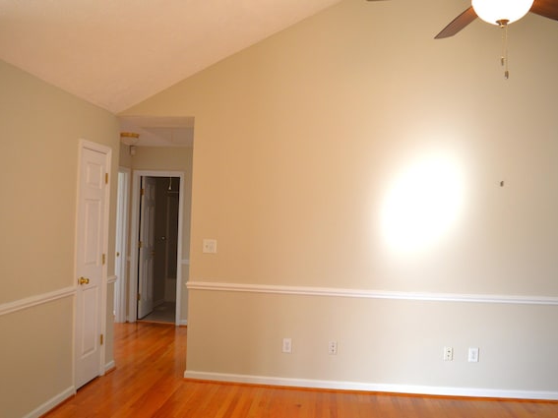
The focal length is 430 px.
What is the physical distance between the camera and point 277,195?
4052 mm

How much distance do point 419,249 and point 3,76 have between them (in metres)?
3.52

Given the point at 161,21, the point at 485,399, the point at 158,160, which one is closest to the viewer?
the point at 161,21

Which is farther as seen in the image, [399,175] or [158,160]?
[158,160]

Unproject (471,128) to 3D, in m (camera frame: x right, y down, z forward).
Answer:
(1.75, -0.73, 3.99)

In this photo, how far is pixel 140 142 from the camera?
592 cm

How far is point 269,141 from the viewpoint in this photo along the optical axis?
161 inches

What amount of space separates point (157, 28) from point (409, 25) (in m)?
2.29

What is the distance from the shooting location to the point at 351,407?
3589mm

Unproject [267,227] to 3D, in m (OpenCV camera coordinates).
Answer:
(-0.11, 0.18, 4.05)

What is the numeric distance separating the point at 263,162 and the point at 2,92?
2.14 m

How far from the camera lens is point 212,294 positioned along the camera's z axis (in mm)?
4080

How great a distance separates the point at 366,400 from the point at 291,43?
3.29m

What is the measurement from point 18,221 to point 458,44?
392cm

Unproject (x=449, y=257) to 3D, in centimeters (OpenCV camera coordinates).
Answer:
(154, 44, 397)

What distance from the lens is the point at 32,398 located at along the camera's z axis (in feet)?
10.1

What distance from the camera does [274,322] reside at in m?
4.03

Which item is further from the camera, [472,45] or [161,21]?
[472,45]

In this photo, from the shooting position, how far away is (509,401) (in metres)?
3.83

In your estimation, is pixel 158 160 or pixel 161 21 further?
pixel 158 160

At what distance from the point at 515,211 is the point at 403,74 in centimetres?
160

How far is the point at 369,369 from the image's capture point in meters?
3.96

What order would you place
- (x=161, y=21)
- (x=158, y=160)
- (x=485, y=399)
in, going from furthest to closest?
(x=158, y=160) → (x=485, y=399) → (x=161, y=21)
